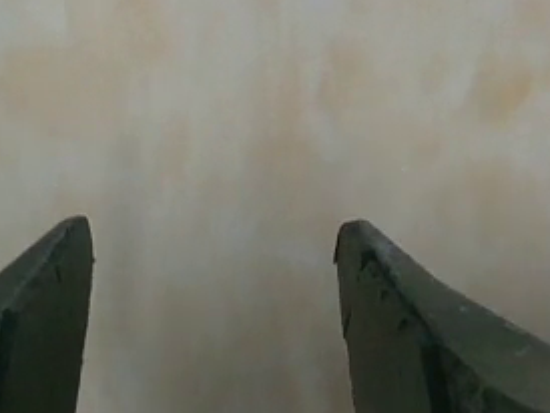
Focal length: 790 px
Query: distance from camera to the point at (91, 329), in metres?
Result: Approximately 0.287m.
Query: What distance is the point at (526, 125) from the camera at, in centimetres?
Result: Depth: 40.7cm.
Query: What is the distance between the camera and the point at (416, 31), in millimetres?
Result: About 389mm.
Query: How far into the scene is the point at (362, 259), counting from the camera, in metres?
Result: Approximately 0.132m.
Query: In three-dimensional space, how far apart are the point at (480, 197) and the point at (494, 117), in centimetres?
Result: Roughly 4.5cm.
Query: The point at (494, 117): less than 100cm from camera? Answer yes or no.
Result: Yes.
